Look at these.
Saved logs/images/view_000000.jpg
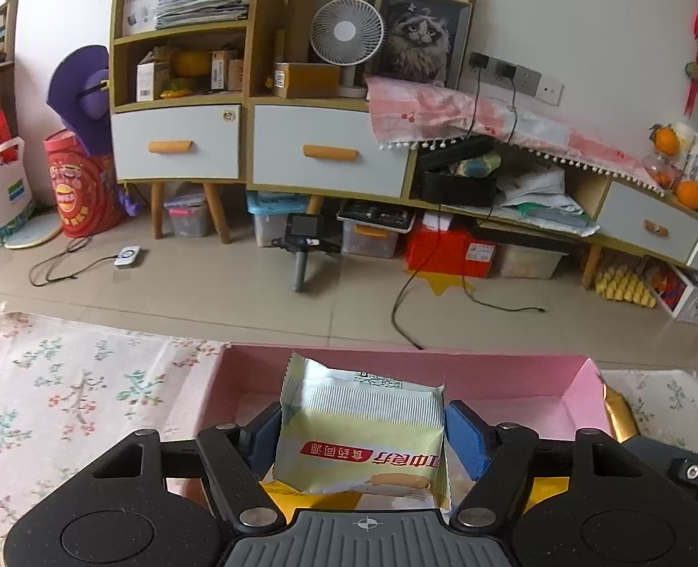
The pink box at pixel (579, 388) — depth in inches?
9.0in

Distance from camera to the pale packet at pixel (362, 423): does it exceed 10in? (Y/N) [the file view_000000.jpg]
N

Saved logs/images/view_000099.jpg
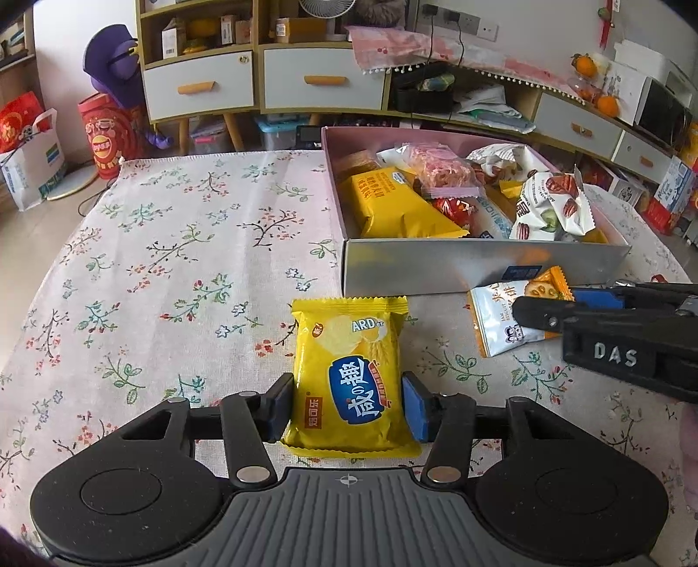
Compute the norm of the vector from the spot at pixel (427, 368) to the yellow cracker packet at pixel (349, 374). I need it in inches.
2.3in

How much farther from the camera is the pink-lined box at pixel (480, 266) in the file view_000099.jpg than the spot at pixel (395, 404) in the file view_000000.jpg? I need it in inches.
2.3in

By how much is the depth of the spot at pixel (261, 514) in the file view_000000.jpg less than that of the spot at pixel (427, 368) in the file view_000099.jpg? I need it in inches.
4.8in

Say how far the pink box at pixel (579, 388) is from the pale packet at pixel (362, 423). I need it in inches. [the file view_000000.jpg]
7.5in

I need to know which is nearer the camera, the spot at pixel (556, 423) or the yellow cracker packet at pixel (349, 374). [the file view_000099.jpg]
the spot at pixel (556, 423)

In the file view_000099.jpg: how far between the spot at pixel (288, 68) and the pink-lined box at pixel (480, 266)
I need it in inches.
35.8in

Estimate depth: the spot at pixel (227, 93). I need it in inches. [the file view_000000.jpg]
31.6in

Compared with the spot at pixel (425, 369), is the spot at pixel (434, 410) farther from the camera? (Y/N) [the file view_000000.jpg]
N

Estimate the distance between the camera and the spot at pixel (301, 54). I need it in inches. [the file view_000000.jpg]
31.6in

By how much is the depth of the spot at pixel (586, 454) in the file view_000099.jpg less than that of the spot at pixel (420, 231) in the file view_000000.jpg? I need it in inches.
34.9in

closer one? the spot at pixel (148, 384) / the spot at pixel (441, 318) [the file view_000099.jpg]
the spot at pixel (148, 384)

